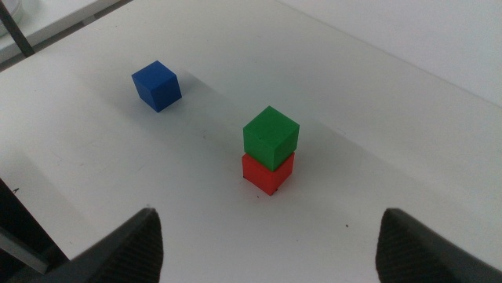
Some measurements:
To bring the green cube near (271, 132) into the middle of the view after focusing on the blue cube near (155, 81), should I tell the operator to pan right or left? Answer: Right.
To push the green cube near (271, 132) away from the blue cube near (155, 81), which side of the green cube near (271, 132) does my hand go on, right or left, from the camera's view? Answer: Left.
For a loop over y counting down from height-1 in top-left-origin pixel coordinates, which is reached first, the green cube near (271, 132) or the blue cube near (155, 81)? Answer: The green cube.
